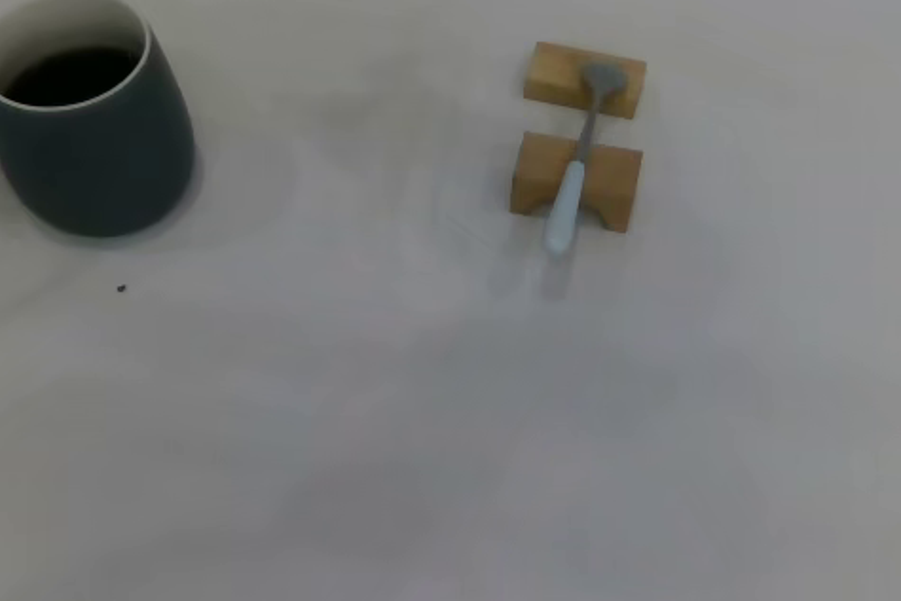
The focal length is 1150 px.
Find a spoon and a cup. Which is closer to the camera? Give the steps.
Spoon: at (604, 78), depth ≈ 60.4 cm
Cup: at (97, 163), depth ≈ 53.3 cm
Depths: 53.3 < 60.4
Answer: cup
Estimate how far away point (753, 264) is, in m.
0.567
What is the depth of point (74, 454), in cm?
51.2
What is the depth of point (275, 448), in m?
0.515
